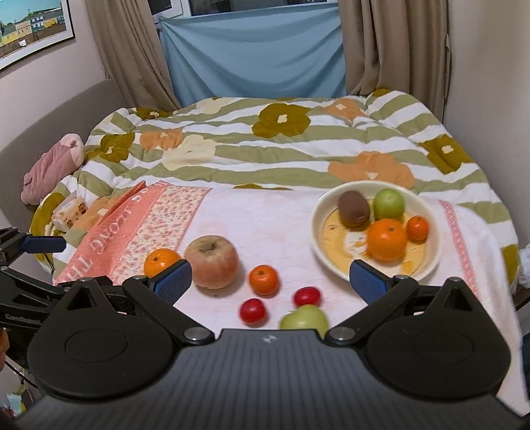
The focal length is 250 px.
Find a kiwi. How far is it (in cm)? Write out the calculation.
Pixel: (353, 208)
Opposite edges: (337, 210), (370, 210)
Span in pixels = 370 - 337 = 33 px
Actual span ~ 4.9 cm
Depth = focal length * actual span / span in pixels = 250 * 4.9 / 33 = 37.1 cm
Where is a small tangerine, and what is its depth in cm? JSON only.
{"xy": [417, 227], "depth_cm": 30.2}
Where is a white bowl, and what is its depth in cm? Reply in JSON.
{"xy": [427, 261], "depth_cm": 27.0}
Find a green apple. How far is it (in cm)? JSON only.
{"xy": [389, 204], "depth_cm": 32.6}
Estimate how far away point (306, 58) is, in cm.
129.0
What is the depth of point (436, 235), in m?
0.290
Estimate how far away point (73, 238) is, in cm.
64.9
